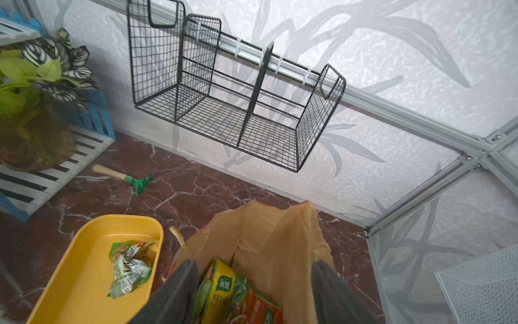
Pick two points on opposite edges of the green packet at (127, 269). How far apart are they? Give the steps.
Physical size ~ 6.9 cm
Edges: (114, 269), (151, 270)
Size in the image = sqrt((151 - 114)**2 + (270 - 269)**2) = 37 px
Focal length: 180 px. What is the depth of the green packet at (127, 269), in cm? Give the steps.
Distance from the camera = focal length * physical size / size in the image = 180 * 6.9 / 37 = 33.6 cm
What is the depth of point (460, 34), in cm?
34.4
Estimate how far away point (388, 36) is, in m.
0.371
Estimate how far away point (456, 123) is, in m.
0.439
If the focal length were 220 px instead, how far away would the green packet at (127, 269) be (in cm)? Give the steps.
Distance from the camera = focal length * physical size / size in the image = 220 * 6.9 / 37 = 41.0 cm
